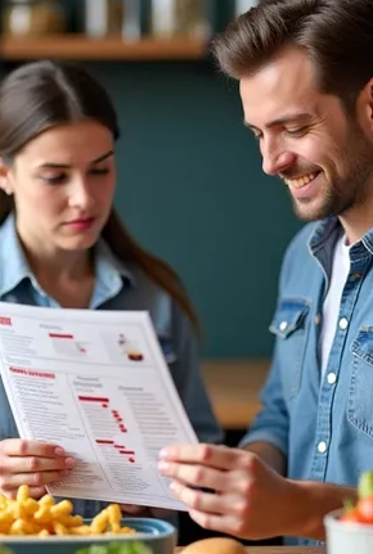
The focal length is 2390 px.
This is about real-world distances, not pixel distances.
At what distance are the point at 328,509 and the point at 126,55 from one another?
11.9ft

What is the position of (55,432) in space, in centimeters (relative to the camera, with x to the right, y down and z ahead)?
(-18, 22, 335)

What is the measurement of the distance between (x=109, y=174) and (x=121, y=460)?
1.23 meters

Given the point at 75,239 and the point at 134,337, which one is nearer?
the point at 134,337

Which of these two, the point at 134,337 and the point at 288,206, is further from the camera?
the point at 288,206

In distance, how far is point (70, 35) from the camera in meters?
6.78

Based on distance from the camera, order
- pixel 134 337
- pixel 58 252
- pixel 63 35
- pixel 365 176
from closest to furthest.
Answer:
pixel 134 337, pixel 365 176, pixel 58 252, pixel 63 35

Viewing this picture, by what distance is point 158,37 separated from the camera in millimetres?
6646

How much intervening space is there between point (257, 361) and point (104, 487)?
375 centimetres

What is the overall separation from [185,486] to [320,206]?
0.91 meters

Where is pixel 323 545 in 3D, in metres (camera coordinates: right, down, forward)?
(0.20, 0.39, 3.43)

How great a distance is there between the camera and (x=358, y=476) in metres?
3.88

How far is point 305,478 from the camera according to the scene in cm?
407

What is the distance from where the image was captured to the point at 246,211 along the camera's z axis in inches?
283

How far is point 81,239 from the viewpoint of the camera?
14.2ft

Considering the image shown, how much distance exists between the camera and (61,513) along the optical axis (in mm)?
2935

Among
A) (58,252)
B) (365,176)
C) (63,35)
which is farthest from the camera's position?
(63,35)

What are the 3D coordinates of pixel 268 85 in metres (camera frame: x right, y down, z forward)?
(0.13, -0.30, 3.76)

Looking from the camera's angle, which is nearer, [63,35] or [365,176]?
[365,176]

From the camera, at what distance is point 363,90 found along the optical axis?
3.85 meters

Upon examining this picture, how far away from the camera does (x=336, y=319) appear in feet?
13.3

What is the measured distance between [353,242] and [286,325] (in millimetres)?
316

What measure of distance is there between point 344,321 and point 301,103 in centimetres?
40
